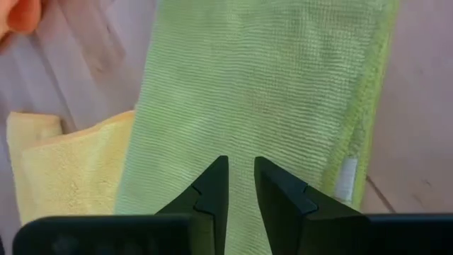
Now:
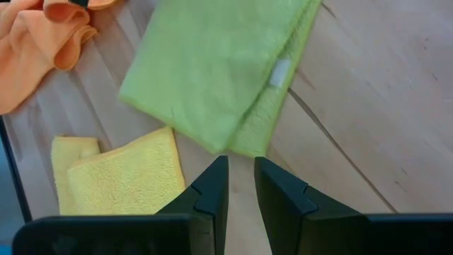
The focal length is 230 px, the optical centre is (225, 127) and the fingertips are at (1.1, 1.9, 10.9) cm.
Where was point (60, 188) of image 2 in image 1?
[16, 172]
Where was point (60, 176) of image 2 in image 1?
[15, 158]
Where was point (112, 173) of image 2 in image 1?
[75, 159]
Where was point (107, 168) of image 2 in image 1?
[70, 153]
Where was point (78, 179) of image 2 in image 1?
[35, 163]
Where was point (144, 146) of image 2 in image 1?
[113, 131]
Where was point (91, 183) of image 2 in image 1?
[50, 168]
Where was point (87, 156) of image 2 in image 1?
[47, 137]
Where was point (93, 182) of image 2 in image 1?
[53, 168]
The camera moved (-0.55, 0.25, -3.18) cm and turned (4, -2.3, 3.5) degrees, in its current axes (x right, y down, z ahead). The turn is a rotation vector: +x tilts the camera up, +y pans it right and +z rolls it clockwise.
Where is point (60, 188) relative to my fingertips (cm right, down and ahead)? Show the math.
In image 1: (16, 172)
Lens distortion: small
Without the rotation = (16, 172) rotated by (-4, 2.3, -3.5) degrees = (32, 199)
Parallax in x = 32 − 60 = -28 px
Pixels from centre = 32 − 225 = -193 px
Depth = (focal length × move right − pixels from centre × move ahead) ÷ parallax = (230 × (-0.55) − (-193) × (-3.18)) ÷ (-28) = (-126.5 − 613.74) ÷ (-28) = -740.24 ÷ (-28) = 26.4 cm
Right of the camera ≈ -19.2 cm
Down from the camera ≈ 7.2 cm
From the fingertips = (right, down, depth) − fingertips = (-19.2, 7.2, 26.4) − (1.1, 1.9, 10.9) = (-20.3, 5.3, 15.5) cm
Would closing now pinch that exact spot? no
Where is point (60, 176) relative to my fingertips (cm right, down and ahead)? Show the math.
In image 1: (15, 158)
Lens distortion: small
Without the rotation = (15, 158) rotated by (-4, 2.3, -3.5) degrees = (31, 185)
Parallax in x = 31 − 60 = -29 px
Pixels from centre = 31 − 225 = -194 px
Depth = (focal length × move right − pixels from centre × move ahead) ÷ parallax = (230 × (-0.55) − (-194) × (-3.18)) ÷ (-29) = (-126.5 − 616.92) ÷ (-29) = -743.42 ÷ (-29) = 25.6 cm
Right of the camera ≈ -18.6 cm
Down from the camera ≈ 5.6 cm
From the fingertips = (right, down, depth) − fingertips = (-18.6, 5.6, 25.6) − (1.1, 1.9, 10.9) = (-19.7, 3.7, 14.7) cm
Would closing now pinch that exact spot? no
